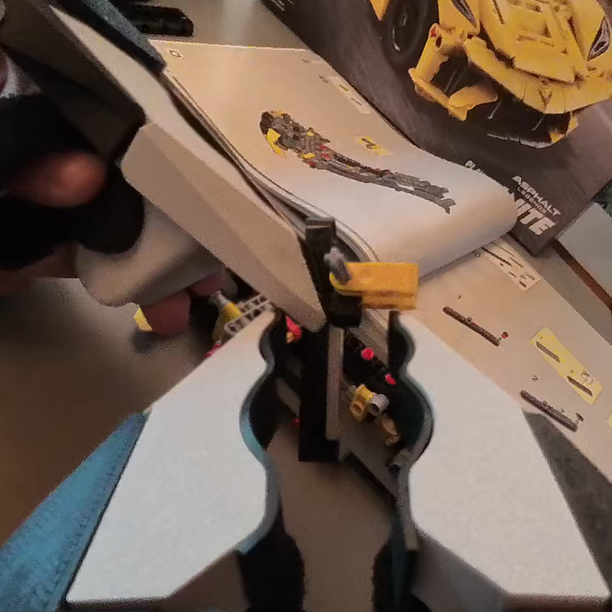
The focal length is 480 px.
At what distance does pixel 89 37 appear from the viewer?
0.454ft

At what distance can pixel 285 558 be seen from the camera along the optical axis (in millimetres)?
182

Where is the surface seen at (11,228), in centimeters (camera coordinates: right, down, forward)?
(-8.1, -2.0, 14.5)

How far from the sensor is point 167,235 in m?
0.142

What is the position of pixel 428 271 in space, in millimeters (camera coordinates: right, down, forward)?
(84, -20, 327)

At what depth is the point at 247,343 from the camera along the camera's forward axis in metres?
0.117

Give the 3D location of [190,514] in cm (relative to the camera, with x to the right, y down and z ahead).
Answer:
(-1.7, 3.3, 7.2)

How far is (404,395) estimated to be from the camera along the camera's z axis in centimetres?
10.2

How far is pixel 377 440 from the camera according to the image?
0.229 m

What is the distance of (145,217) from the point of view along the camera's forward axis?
0.473 ft

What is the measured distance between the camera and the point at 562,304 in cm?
38.8

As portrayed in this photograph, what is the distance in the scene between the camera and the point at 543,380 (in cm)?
31.4
